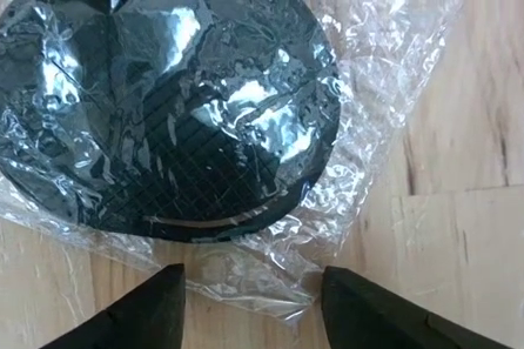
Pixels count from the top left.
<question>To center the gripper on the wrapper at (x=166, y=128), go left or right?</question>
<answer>Pretty sure it's left.</answer>
